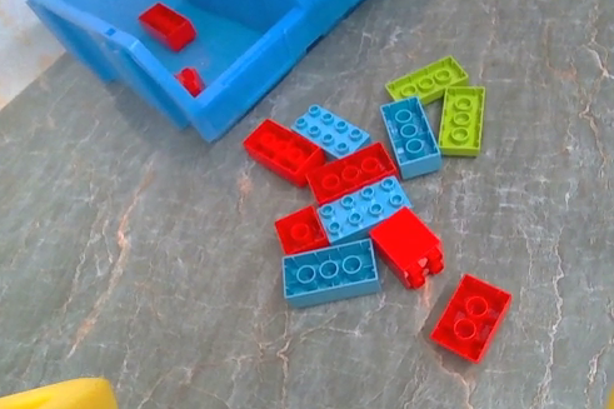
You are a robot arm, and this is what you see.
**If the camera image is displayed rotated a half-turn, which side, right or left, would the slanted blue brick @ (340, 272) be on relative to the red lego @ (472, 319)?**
right

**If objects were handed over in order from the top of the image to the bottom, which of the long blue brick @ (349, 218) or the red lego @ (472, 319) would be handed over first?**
the long blue brick

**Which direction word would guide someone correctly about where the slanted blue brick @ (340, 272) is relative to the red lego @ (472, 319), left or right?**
left

